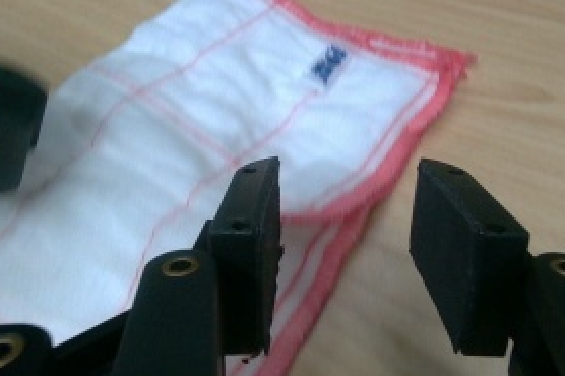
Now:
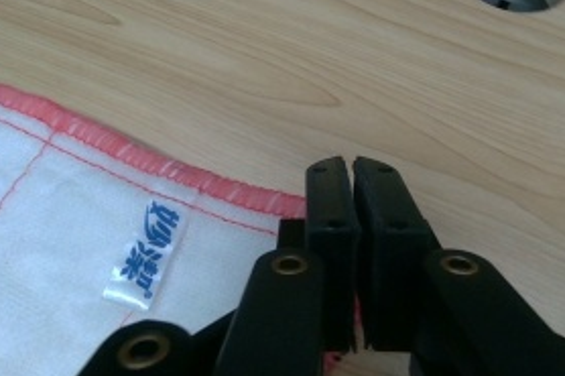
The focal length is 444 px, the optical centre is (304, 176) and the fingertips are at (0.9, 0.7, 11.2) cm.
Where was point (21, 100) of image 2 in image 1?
out of view
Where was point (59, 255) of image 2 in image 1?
[277, 56]
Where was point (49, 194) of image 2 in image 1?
[271, 29]
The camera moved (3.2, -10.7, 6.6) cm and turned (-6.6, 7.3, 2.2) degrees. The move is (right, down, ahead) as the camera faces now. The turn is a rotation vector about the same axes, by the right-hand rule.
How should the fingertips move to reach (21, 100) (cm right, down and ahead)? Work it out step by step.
In image 1: out of view, so can't triangulate
Depth ≈ 15.9 cm
Right of the camera = (x - centre x) * depth / focal length = (21 - 304) * 15.9 / 444 = -10.1 cm
Down from the camera = (y - centre y) * depth / focal length = (100 - 176) * 15.9 / 444 = -2.7 cm
From the fingertips = (right, down, depth) - fingertips = (-10.1, -2.7, 15.9) - (0.9, 0.7, 11.2) = (-11.0, -3.4, 4.7) cm
Between the fingers? no
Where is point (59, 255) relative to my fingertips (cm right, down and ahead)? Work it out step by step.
In image 1: (277, 56)
Lens distortion: small
Without the rotation = (277, 56) rotated by (6.6, -7.3, -2.2) degrees = (211, -1)
Disparity in y = -1 - 255 = -256 px
Pixels from centre = -1 - 176 = -177 px
Depth = (focal length * move down - pixels from centre * move ahead) / disparity = (444 * (-10.7) - (-177) * 6.6) / (-256) = (-4750.8 - (-1168.2)) / (-256) = -3582.6 / (-256) = 14.0 cm
Right of the camera = (x - centre x) * depth / focal length = (59 - 304) * 14.0 / 444 = -7.7 cm
Down from the camera = (y - centre y) * depth / focal length = (255 - 176) * 14.0 / 444 = 2.5 cm
From the fingertips = (right, down, depth) - fingertips = (-7.7, 2.5, 14.0) - (0.9, 0.7, 11.2) = (-8.6, 1.8, 2.8) cm
Between the fingers? no
